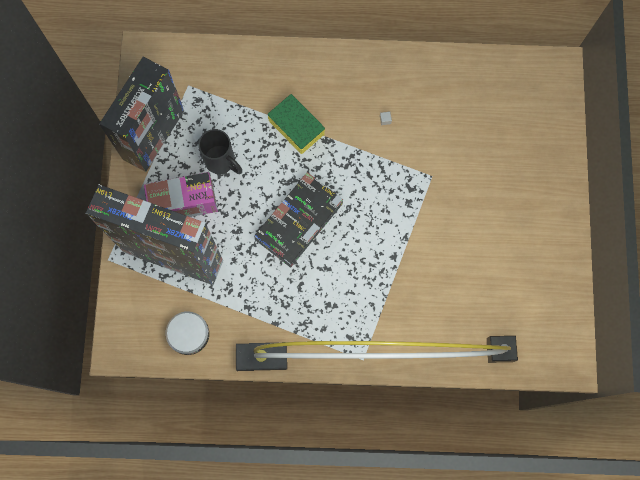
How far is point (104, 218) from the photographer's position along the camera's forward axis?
1447 mm

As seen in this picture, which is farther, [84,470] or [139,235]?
[84,470]

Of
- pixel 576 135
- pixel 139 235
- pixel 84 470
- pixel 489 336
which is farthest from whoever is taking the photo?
pixel 84 470

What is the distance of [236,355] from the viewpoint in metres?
1.67

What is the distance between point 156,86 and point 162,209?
0.968 ft

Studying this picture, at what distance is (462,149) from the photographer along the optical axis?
5.958 feet

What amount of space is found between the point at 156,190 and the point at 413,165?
54.5 cm

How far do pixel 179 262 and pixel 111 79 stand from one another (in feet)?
3.75

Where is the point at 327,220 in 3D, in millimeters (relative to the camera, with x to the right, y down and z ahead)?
(16, -41, 1749)

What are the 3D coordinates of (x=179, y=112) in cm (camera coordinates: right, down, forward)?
(-30.1, -27.3, 180.1)

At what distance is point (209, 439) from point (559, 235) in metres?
1.11

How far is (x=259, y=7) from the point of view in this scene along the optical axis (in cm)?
261.0

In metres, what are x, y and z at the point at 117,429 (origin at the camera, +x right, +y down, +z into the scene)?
(-0.555, 0.519, 2.306)

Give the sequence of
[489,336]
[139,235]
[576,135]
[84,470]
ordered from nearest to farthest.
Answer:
[139,235] → [489,336] → [576,135] → [84,470]

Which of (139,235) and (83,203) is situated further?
(83,203)

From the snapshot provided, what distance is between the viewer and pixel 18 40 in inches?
69.57

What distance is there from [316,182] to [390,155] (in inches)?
7.11

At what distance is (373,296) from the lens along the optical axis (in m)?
1.74

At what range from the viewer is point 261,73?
185.2cm

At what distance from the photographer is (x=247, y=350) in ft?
5.50

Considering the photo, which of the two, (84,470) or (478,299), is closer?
(478,299)

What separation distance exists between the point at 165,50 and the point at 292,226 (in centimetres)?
50.3

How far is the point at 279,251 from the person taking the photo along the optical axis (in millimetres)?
1716
